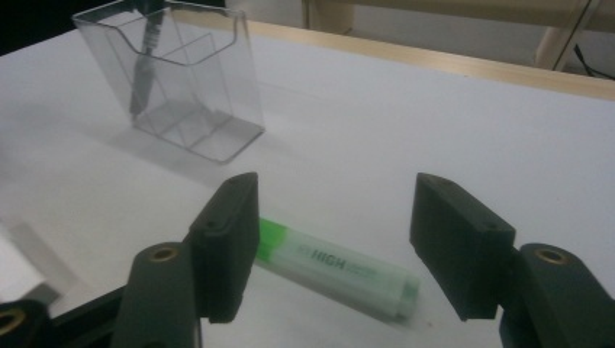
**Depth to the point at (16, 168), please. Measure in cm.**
27.2 centimetres.

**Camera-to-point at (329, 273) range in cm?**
17.1 centimetres.

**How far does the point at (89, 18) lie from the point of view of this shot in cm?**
24.6 centimetres.

